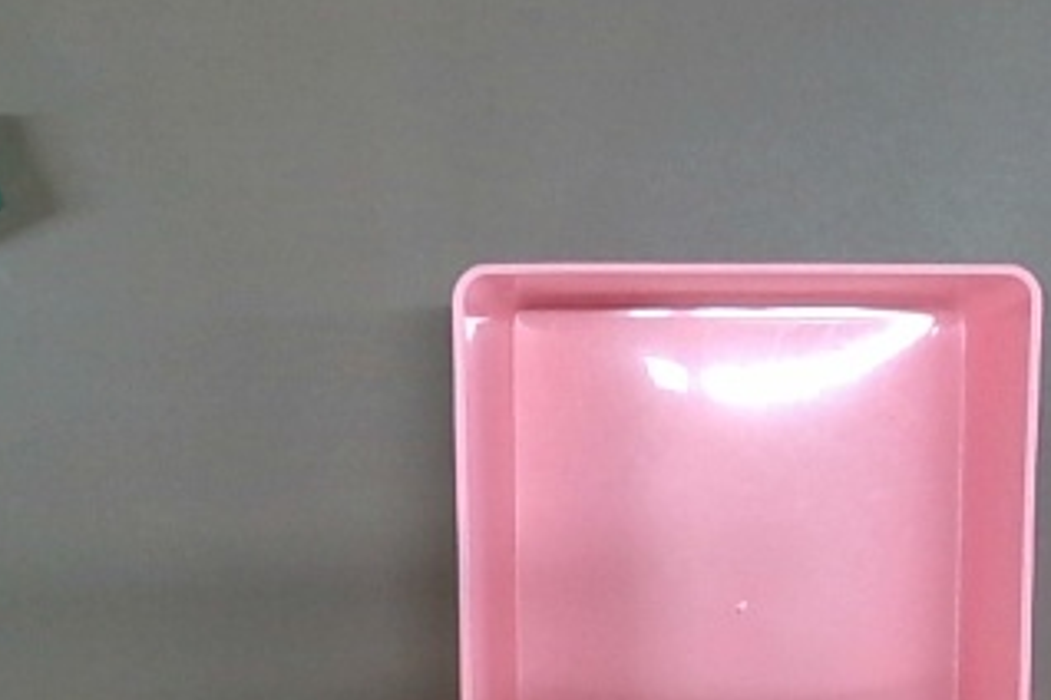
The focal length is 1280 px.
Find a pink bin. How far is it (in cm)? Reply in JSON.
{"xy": [748, 477], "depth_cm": 62.2}
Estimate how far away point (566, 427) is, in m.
0.621
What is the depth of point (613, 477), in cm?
62.3
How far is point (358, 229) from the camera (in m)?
0.611
